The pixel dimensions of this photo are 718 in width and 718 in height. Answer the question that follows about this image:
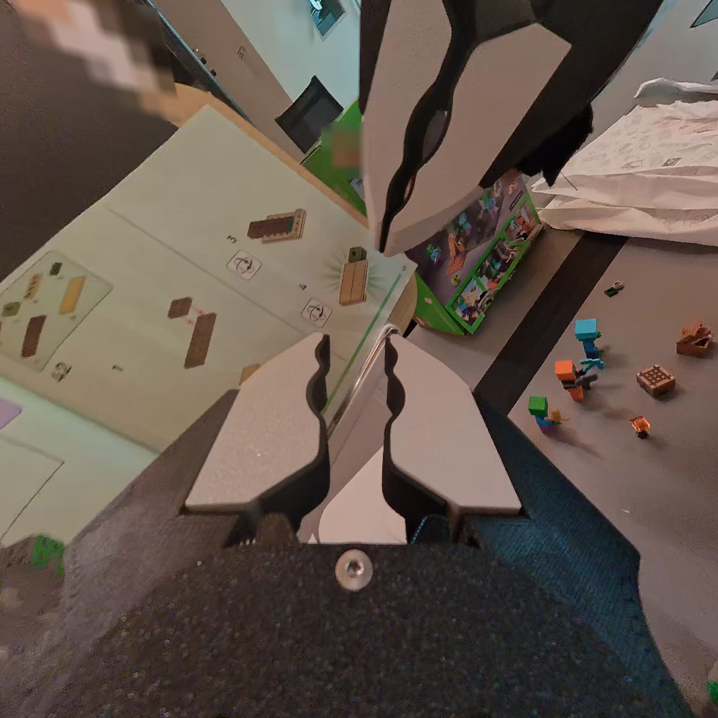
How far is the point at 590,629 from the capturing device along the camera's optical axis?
0.144ft

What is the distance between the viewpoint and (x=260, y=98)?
154.47 inches

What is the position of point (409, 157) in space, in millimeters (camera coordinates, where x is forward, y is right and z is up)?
(127, 21, 83)

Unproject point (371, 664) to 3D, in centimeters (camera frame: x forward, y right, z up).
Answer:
(4.0, 0.2, -4.0)

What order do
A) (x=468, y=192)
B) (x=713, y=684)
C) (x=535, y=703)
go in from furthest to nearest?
(x=713, y=684) → (x=468, y=192) → (x=535, y=703)

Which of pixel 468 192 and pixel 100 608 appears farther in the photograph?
pixel 468 192

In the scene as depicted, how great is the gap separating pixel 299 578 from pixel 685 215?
0.435 metres

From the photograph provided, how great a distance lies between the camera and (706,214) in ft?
0.904

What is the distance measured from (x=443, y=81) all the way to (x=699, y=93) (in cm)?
53.3

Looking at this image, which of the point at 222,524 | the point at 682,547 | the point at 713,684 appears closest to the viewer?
the point at 222,524

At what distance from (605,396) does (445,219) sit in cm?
23.8

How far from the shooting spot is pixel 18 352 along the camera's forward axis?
5.84 inches

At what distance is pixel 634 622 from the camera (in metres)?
0.047

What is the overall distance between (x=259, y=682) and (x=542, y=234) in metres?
0.498

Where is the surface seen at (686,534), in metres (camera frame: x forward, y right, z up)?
(0.193, 0.208, -0.111)

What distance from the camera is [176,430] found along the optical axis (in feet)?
0.537

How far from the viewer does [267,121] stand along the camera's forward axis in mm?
4155

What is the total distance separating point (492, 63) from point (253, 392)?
5.05 inches

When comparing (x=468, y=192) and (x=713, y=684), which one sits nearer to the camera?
(x=468, y=192)

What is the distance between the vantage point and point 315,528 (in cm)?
37.1

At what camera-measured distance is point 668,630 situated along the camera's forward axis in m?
0.178

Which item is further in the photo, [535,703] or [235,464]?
[235,464]

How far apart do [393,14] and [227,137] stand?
0.462 ft
